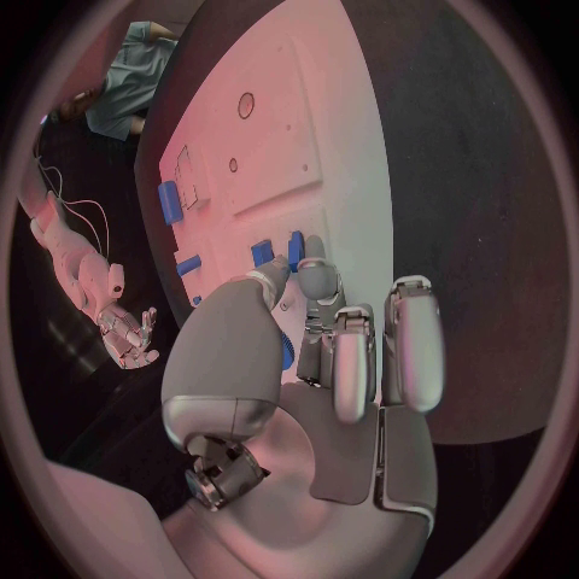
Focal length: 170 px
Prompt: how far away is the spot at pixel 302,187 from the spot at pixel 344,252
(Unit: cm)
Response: 5.6 centimetres

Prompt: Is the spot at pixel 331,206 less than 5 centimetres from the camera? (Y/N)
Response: N

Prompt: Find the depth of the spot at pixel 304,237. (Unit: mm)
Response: 141 millimetres

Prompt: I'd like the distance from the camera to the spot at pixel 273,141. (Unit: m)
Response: 0.120 metres

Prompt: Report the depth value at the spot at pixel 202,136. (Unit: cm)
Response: 16.3 centimetres

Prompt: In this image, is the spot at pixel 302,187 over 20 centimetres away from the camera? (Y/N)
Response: N

